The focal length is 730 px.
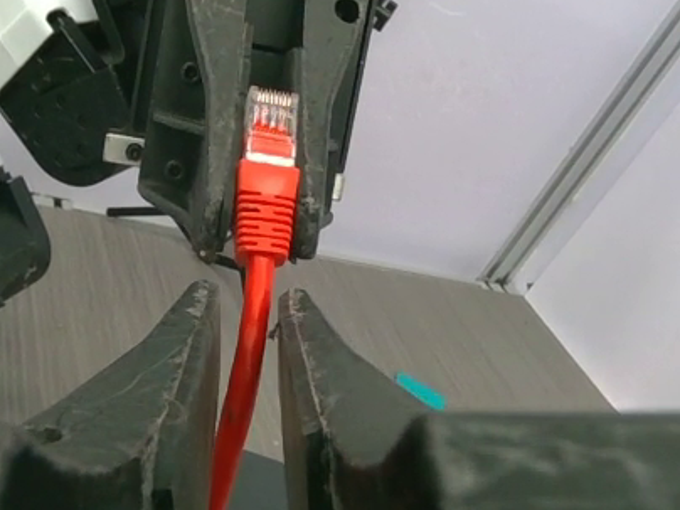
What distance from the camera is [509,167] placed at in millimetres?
974

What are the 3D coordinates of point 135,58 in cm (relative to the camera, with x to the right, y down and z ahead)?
(-8.9, -8.6, 30.5)

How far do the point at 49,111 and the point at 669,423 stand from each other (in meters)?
0.324

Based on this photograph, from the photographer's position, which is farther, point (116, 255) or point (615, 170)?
point (615, 170)

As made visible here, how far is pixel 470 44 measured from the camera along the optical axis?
2.705 feet

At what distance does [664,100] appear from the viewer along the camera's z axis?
927 mm

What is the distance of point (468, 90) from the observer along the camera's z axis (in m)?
0.867

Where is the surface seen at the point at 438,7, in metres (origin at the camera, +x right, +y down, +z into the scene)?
(0.103, -0.265, 0.779)

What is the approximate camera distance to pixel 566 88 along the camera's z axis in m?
0.920

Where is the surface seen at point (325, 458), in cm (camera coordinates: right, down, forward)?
(-0.1, 1.7, 6.1)

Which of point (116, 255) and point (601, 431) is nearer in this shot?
point (601, 431)

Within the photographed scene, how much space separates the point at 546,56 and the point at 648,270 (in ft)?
0.932

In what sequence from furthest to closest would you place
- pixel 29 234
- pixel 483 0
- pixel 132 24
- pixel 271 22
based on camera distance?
pixel 483 0, pixel 29 234, pixel 132 24, pixel 271 22

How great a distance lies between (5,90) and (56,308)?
0.289 meters

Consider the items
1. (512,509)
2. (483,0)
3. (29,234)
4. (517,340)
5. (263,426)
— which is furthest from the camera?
(517,340)

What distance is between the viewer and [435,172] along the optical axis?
932 mm

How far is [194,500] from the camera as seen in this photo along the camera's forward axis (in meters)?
0.100

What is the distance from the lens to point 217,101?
0.175 metres

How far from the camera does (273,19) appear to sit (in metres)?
0.209

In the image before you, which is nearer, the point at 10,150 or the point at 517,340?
the point at 10,150

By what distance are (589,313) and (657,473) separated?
3.233 feet

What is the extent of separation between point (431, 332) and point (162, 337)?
2.427ft
